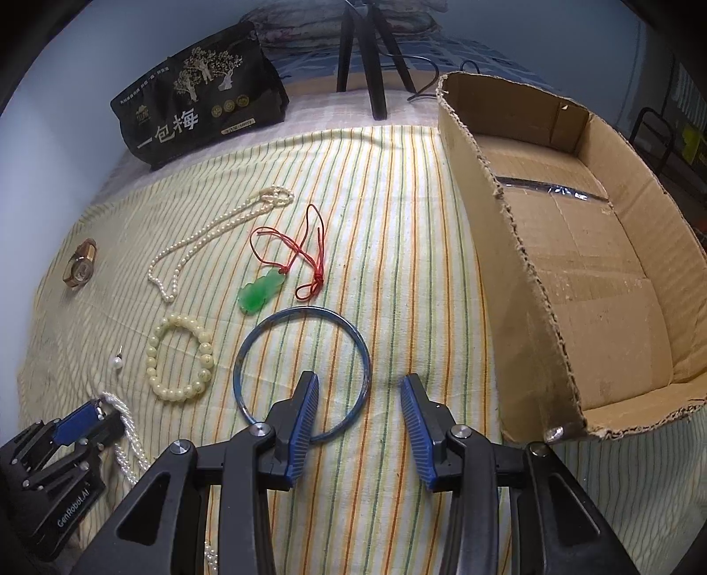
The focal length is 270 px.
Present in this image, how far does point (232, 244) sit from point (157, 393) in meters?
0.112

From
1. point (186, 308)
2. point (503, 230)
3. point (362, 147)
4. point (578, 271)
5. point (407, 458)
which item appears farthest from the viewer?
point (362, 147)

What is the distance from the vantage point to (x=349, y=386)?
12.1 centimetres

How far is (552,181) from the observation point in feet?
0.526

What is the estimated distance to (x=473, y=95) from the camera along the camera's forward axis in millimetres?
166

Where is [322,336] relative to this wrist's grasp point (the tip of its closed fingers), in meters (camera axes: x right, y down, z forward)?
(-0.017, -0.022, 0.005)

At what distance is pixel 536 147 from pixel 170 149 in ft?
1.446

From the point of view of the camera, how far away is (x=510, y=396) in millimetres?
92

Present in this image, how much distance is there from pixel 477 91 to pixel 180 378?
12.27 inches

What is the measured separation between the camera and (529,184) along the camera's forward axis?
0.160 m

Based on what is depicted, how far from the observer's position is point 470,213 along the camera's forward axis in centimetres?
13.8

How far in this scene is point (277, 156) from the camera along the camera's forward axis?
0.217m

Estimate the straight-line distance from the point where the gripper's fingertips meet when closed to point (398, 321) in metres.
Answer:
0.036

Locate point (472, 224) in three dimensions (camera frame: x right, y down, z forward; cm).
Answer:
(6.7, -4.8, 14.2)

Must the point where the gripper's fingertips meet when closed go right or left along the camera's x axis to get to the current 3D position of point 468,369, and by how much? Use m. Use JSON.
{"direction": "right", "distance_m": 0.051}

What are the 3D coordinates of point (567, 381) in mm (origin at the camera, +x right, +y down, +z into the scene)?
(52, 18, 51)

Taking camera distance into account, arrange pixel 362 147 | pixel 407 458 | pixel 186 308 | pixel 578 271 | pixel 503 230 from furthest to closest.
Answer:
pixel 362 147 → pixel 186 308 → pixel 578 271 → pixel 407 458 → pixel 503 230

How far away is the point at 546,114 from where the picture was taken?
160 millimetres

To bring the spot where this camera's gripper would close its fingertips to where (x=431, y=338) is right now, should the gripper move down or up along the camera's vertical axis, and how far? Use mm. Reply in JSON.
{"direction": "up", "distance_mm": 22}

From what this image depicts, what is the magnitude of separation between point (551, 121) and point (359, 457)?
31.3 cm

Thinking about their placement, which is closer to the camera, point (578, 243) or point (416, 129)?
point (578, 243)

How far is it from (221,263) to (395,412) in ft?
0.466

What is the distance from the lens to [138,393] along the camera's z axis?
0.132 metres

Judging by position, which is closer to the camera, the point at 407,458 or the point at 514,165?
the point at 407,458

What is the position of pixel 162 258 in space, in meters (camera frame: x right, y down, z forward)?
(-0.162, -0.041, 0.183)

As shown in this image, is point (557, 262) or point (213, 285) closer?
point (557, 262)

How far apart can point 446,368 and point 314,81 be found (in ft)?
1.605
